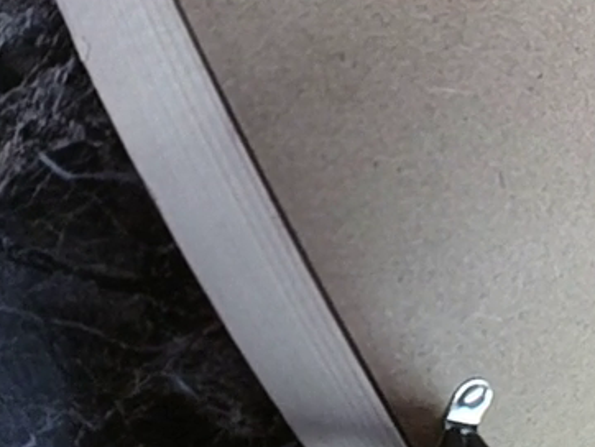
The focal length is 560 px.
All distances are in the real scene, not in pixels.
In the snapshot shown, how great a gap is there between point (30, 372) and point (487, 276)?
87 millimetres

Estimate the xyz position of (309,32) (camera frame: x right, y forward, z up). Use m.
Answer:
(0.002, 0.088, 0.031)

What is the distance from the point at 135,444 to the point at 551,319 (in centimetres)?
8.6

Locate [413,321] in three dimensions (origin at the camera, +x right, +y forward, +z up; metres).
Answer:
(0.021, 0.101, -0.018)

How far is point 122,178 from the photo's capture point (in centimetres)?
9.0

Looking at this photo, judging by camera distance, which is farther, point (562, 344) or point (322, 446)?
point (562, 344)

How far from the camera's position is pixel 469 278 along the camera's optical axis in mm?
102

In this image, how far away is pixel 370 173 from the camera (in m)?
0.09

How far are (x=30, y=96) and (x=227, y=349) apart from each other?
0.06m

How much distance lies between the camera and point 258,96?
88 millimetres

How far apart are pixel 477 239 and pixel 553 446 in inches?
2.21

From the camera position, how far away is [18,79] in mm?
83

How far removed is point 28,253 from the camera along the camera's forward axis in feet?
0.29

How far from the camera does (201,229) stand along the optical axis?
0.08m

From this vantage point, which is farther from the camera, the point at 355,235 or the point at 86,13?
the point at 355,235

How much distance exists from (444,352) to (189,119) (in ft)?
0.21

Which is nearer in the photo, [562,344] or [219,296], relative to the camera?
[219,296]

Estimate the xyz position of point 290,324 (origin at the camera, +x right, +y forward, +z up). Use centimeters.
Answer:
(-0.1, 8.2, -1.5)

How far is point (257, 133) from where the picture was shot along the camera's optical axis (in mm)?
90

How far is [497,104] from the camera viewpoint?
0.316ft

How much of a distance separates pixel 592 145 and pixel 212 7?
7.7cm
